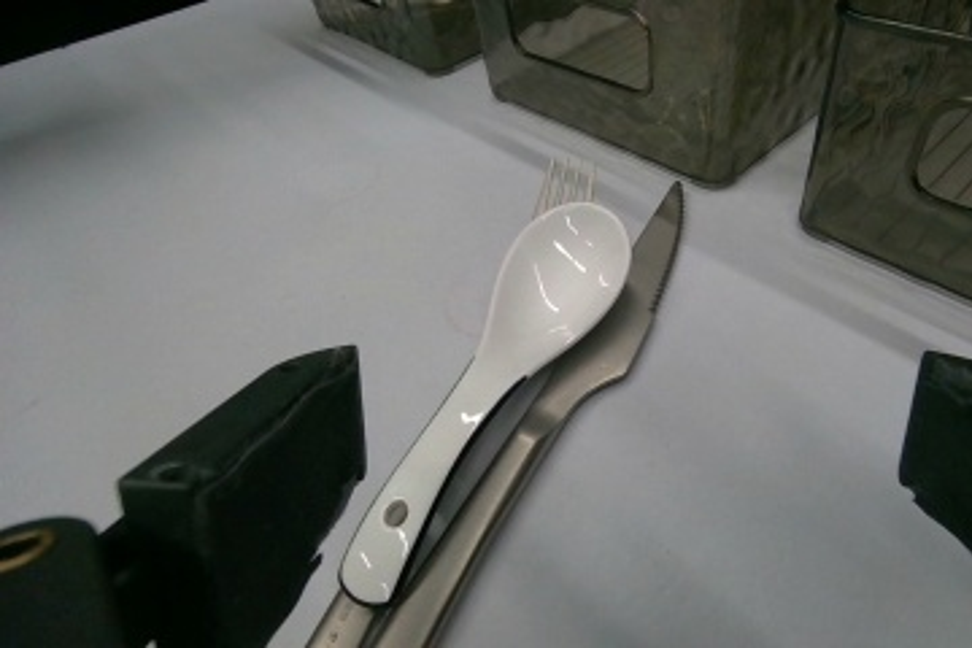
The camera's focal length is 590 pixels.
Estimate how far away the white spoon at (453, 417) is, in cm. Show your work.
Actual span: about 13.1 cm
Endpoints: (340, 567), (609, 212)
Span in the image = sqrt((609 - 340)^2 + (567 - 212)^2) = 445 px
Depth = focal length * actual span / span in the image = 590 * 13.1 / 445 = 17.4 cm
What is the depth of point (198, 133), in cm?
32.5
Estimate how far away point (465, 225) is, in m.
0.239
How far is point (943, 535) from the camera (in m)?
0.136
